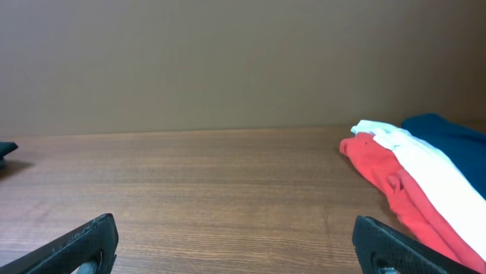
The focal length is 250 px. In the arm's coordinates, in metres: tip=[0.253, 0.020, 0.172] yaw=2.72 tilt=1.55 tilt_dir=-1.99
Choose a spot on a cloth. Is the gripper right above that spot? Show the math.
Cloth: pixel (373, 160)
Spot straight below the gripper: below the image
Gap right in the image ≈ 0.211 m
Gap up in the image ≈ 0.290 m
Image right, in the arm's axes = (cos(yaw), sin(yaw)) = (cos(2.72), sin(2.72)) = (-0.912, 0.409)
Image up, in the arm's axes = (-sin(yaw), cos(yaw)) = (-0.409, -0.912)
Move = gap right × image right + gap up × image up = 0.211 × (-0.912, 0.409) + 0.290 × (-0.409, -0.912) = (-0.311, -0.178) m
Target = tip + move = (0.253, 0.020) + (-0.311, -0.178) = (-0.058, -0.158) m
Length of the move = √((-0.311)² + (-0.178)²) = 0.358 m
Lined up (within 0.02 m)? 0.358 ≥ 0.02, so no
